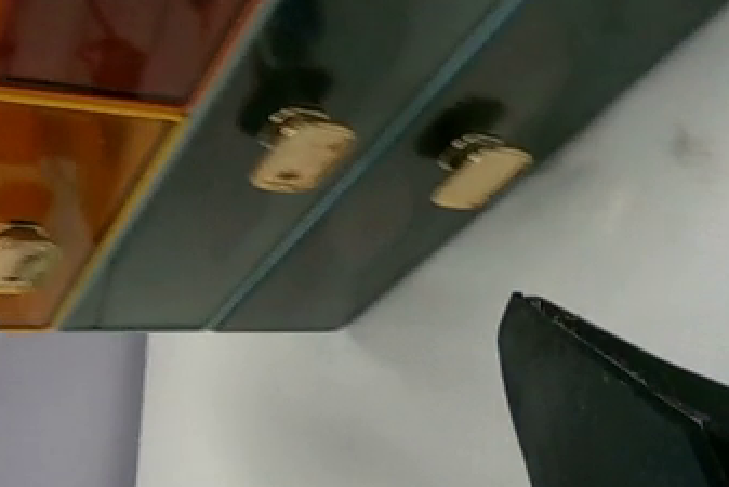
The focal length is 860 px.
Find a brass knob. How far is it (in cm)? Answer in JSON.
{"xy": [481, 163], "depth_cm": 32.8}
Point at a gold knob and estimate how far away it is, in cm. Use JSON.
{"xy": [20, 260], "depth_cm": 31.8}
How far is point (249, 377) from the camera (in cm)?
56.0
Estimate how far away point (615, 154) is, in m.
0.325
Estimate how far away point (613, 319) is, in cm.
31.9
